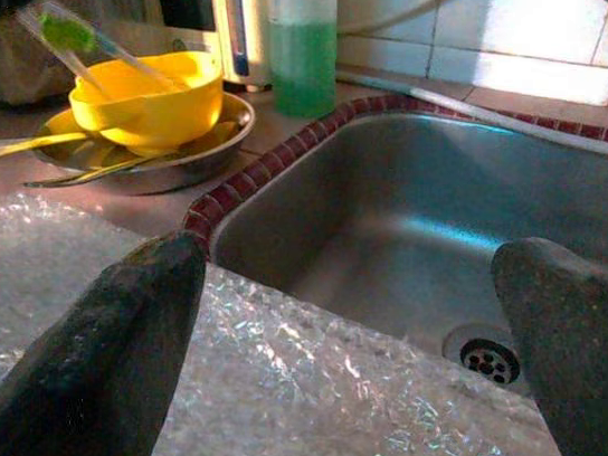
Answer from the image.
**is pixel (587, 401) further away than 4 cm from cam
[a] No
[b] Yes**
b

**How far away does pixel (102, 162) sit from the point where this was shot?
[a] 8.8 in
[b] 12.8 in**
b

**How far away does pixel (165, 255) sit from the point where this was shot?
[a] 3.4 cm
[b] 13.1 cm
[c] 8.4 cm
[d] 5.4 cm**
c

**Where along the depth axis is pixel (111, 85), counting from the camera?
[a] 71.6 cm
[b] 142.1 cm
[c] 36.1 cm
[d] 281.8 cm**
c

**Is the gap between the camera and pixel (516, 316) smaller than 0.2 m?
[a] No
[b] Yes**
b

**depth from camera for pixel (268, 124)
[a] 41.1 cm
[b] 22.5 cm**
a

